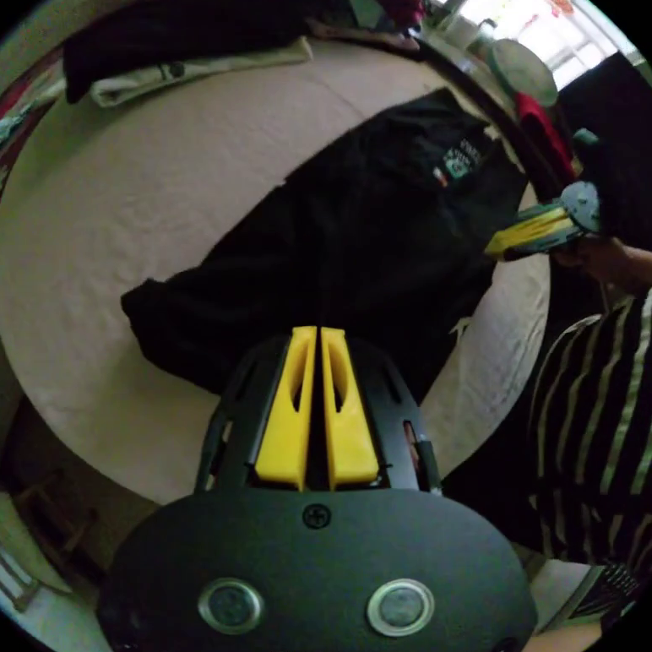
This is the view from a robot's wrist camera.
Of the two, the surface at column 393, row 146 and the surface at column 118, row 219, which is closest to the camera? Reply in plain English.
I'd say the surface at column 118, row 219.
Report the depth value at the surface at column 388, row 165. Use cm. Reply in plain English.
The depth is 26.8 centimetres.
Quick one: depth of the surface at column 133, row 449 in cm? Reply in plain English.
17.0 centimetres.
Quick one: the surface at column 274, row 130 nearer the lens than the surface at column 507, row 274?
Yes
Camera-to-surface at column 471, row 261 range in cm? Reply in plain English.
28.3 centimetres.
How far is the surface at column 393, row 146 located from the surface at column 507, row 274 in cm? Reply in plain English.
Just about 29.1 centimetres.
dist the surface at column 133, row 449 to the surface at column 471, row 261 in cm? Reply in plain English.
About 46.0 centimetres apart.
